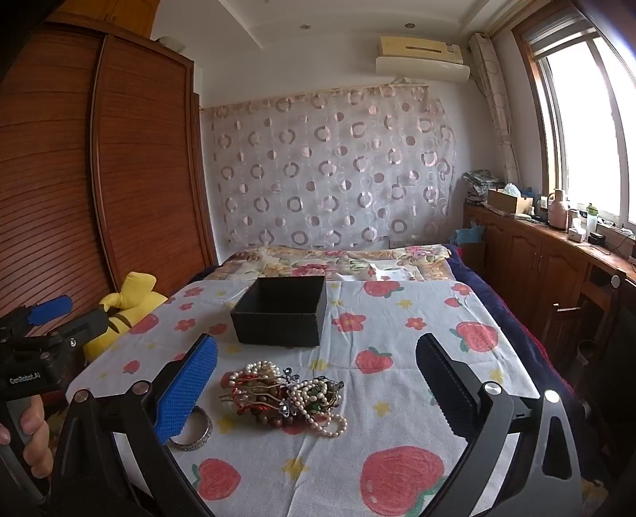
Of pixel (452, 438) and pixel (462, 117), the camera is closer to pixel (452, 438).
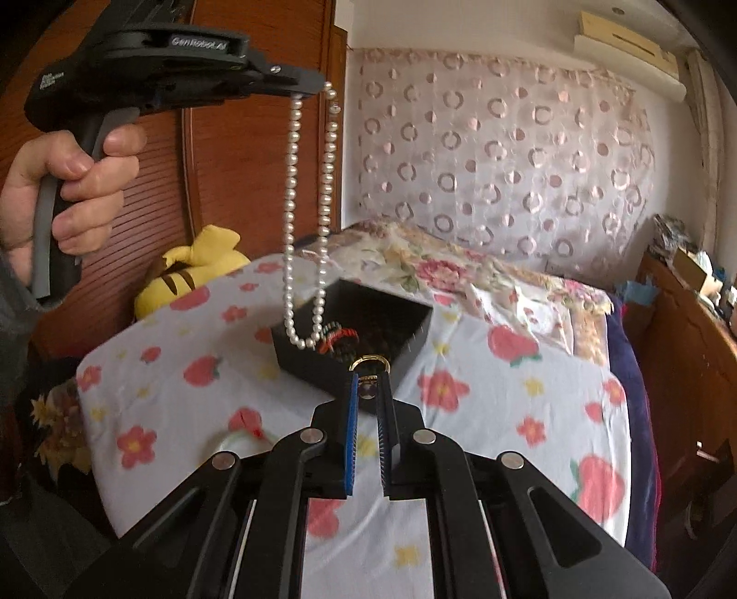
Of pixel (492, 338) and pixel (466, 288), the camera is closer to pixel (492, 338).
